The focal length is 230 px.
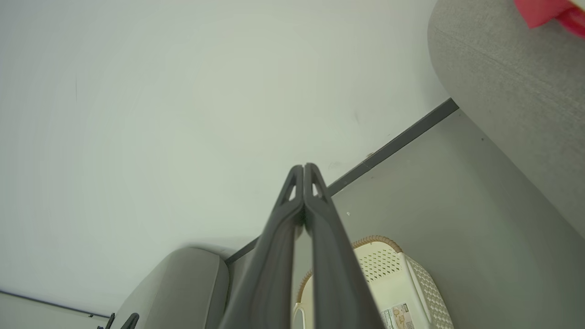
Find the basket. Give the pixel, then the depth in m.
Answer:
(412,283), 0.332 m

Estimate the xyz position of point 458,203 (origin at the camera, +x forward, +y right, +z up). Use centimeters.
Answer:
(47.0, 34.5, -8.8)

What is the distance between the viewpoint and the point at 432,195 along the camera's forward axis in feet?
1.719

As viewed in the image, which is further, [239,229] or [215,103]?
[239,229]

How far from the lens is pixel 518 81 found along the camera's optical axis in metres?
0.188

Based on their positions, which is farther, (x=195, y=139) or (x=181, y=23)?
(x=195, y=139)

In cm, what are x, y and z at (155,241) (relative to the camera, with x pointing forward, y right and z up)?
(109.5, -69.2, -39.8)

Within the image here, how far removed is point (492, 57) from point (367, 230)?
508 millimetres

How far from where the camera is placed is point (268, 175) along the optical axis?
0.754 meters

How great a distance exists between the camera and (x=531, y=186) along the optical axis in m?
0.382

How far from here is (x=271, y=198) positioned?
84.3 centimetres

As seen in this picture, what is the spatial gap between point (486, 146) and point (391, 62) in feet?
0.896

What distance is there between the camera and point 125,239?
3.559 ft

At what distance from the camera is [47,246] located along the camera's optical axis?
1.027 m

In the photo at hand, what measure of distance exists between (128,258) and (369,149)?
56.06 inches

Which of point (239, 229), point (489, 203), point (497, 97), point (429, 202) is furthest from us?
point (239, 229)

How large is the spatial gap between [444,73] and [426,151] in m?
0.302

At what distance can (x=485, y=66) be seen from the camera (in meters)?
0.226
